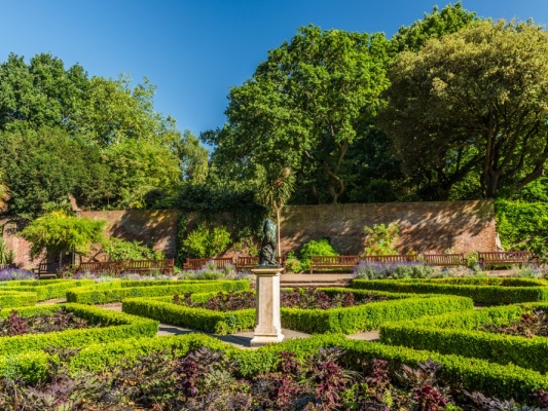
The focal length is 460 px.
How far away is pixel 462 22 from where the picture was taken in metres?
24.7

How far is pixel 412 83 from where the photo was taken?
19590 mm

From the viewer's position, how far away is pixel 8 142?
27177 millimetres

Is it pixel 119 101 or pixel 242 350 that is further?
pixel 119 101

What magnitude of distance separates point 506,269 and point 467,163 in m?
7.41

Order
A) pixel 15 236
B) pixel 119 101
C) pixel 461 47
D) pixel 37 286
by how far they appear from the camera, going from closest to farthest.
pixel 37 286, pixel 461 47, pixel 15 236, pixel 119 101

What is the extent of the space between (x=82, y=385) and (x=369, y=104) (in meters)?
19.6

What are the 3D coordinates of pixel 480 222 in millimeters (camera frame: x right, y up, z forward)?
(9439, -775, 21125)

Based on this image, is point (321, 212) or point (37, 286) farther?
point (321, 212)

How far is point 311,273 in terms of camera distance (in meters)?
19.3

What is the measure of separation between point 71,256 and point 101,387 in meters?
21.8

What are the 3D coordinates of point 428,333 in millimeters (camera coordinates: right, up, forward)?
(2117, -1757, 6352)

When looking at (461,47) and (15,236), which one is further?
(15,236)

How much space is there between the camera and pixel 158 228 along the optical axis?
2468 cm

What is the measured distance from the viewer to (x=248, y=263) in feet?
67.8

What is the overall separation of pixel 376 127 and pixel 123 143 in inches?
716

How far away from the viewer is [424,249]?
854 inches

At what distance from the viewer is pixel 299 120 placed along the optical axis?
20.6 metres

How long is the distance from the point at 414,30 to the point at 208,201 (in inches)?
563

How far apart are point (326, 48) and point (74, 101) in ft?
77.9

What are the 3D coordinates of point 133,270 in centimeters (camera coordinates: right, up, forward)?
(-638, -296, 2101)

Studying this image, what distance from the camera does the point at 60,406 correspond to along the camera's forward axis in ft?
12.9

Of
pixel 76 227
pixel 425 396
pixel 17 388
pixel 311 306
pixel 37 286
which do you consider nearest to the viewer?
pixel 425 396
